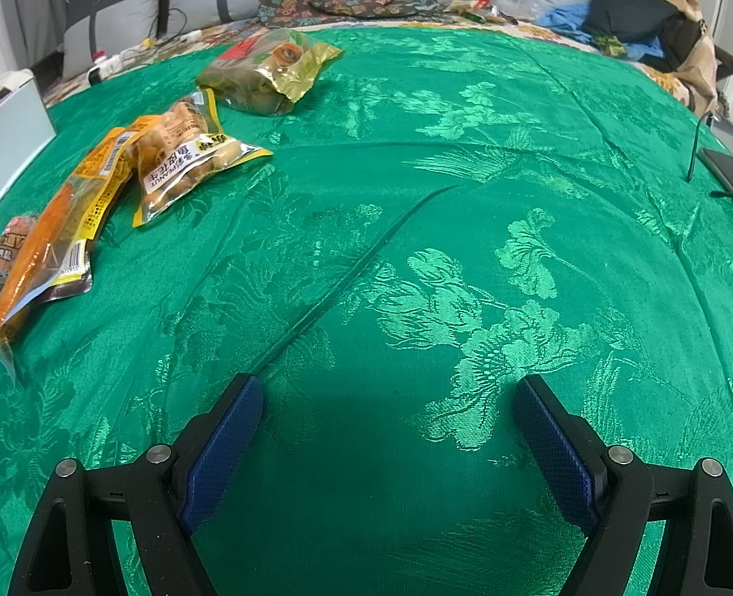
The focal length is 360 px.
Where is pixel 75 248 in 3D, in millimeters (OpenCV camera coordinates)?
(-159, -24, 148)

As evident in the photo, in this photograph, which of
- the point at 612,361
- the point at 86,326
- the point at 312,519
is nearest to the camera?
the point at 312,519

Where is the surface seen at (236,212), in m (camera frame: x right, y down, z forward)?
(-0.067, -0.043, 0.173)

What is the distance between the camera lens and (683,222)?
6.13 inches

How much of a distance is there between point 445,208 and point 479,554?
5.68 inches

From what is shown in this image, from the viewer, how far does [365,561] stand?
0.09 m

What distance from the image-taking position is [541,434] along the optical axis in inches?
3.46

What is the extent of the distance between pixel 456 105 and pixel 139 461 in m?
0.27

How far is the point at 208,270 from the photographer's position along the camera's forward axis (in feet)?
0.50

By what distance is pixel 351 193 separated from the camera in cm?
17.5

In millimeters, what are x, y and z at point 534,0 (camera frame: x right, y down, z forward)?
(512, -919, 743)

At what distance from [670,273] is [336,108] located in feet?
0.78

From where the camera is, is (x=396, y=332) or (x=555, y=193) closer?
(x=396, y=332)

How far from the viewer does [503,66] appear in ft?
0.97

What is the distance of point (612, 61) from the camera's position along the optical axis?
14.38 inches

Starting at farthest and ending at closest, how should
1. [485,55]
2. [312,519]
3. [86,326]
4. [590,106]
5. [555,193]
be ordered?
[485,55]
[590,106]
[555,193]
[86,326]
[312,519]

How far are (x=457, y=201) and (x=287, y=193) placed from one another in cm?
8.6

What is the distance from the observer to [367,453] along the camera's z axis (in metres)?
0.10

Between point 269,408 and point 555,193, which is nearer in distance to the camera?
point 269,408

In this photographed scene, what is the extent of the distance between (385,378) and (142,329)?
10.5 centimetres

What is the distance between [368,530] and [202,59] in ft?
1.76

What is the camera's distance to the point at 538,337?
0.406 feet

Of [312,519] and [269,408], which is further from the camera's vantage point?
[269,408]
